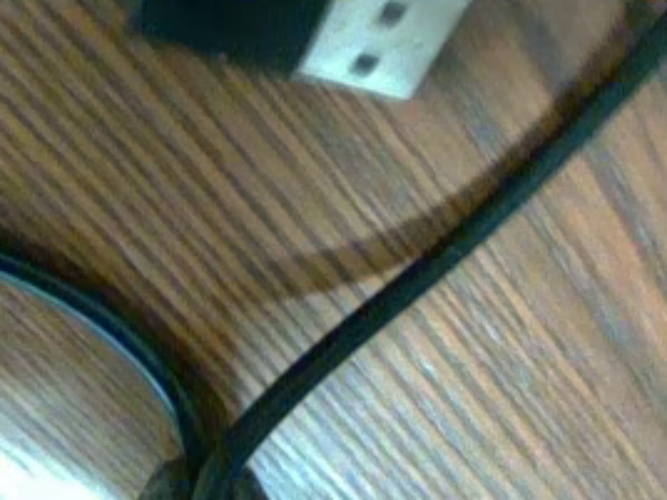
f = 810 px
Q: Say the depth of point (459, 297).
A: I'd estimate 10 cm.
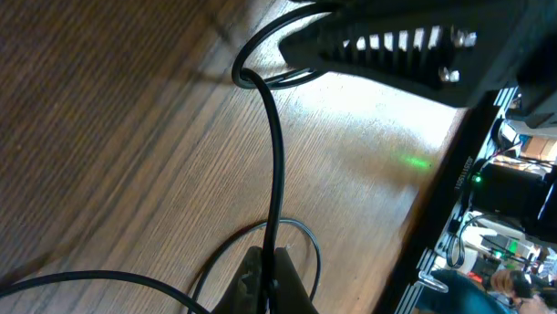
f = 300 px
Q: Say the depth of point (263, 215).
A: I'd estimate 19 cm.
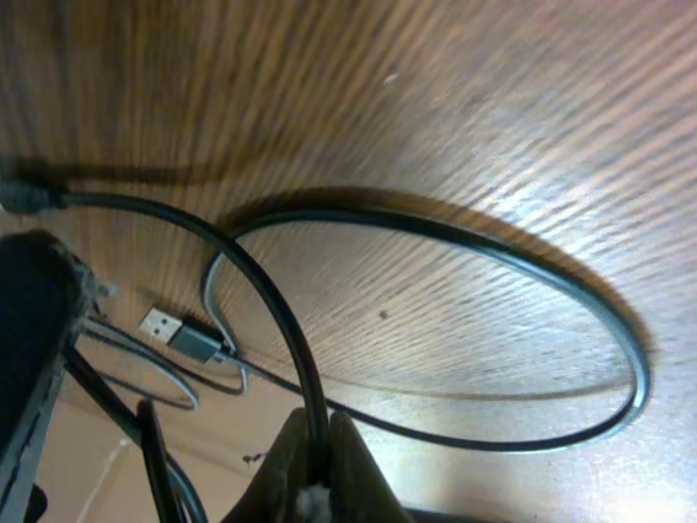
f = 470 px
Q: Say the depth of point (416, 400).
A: I'd estimate 18 cm.
